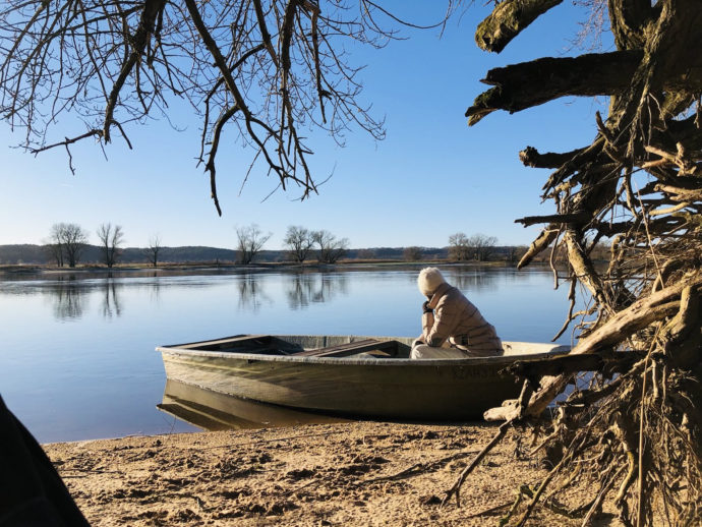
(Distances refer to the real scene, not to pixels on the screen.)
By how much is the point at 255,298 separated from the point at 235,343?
74.2 feet

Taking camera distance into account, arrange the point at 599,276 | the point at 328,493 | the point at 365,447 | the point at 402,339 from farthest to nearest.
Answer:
the point at 402,339 → the point at 365,447 → the point at 328,493 → the point at 599,276

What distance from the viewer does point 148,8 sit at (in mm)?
3408

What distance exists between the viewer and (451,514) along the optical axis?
373cm

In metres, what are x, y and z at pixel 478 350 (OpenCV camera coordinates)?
(1.79, 1.22, 7.64)

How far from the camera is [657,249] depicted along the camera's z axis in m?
3.07

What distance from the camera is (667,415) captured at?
2.81 m

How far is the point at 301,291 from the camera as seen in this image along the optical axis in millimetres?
40125

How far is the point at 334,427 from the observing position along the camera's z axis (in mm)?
7430

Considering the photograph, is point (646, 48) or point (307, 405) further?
point (307, 405)

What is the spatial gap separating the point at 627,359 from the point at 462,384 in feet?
15.1

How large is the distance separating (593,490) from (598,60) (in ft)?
9.38

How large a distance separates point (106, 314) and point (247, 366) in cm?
1913

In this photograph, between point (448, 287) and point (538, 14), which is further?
point (448, 287)

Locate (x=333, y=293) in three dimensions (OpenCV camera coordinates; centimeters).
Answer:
(-120, 202, 3678)

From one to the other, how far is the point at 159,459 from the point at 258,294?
105 feet

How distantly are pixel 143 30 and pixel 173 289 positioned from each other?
136ft

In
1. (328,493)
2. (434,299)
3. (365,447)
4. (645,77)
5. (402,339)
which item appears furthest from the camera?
(402,339)

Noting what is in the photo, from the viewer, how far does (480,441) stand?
6.07 meters

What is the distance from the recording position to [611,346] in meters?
2.87

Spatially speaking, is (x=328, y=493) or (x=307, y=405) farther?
(x=307, y=405)

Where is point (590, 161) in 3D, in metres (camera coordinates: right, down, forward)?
(1.47, -0.63, 3.34)

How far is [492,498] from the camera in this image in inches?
156
